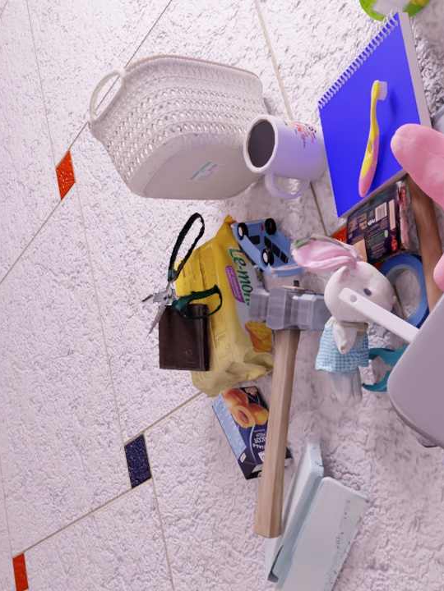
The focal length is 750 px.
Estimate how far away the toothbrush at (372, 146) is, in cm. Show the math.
Edge pixels: (380, 81), (364, 196)
Real span across the line of sight ~ 13.3 cm
Span in the image = sqrt((380 - 364)**2 + (196 - 81)**2) = 116 px
Depth = focal length * real span / span in the image = 750 * 13.3 / 116 = 86.0 cm
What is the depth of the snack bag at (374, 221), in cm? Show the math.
Edge pixels: (402, 180), (371, 263)
Real span across the line of sight ~ 10.4 cm
Span in the image = sqrt((402 - 371)**2 + (263 - 180)**2) = 89 px
Depth = focal length * real span / span in the image = 750 * 10.4 / 89 = 87.6 cm
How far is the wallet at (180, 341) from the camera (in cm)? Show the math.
Edge pixels: (191, 303), (191, 371)
Real span across the line of sight ~ 9.9 cm
Span in the image = 371 - 303 = 68 px
Depth = focal length * real span / span in the image = 750 * 9.9 / 68 = 109.2 cm
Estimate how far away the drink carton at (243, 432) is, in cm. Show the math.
Edge pixels: (221, 392), (259, 475)
Real span across the line of sight ~ 12.8 cm
Span in the image = sqrt((259 - 221)**2 + (475 - 392)**2) = 91 px
Depth = focal length * real span / span in the image = 750 * 12.8 / 91 = 105.5 cm
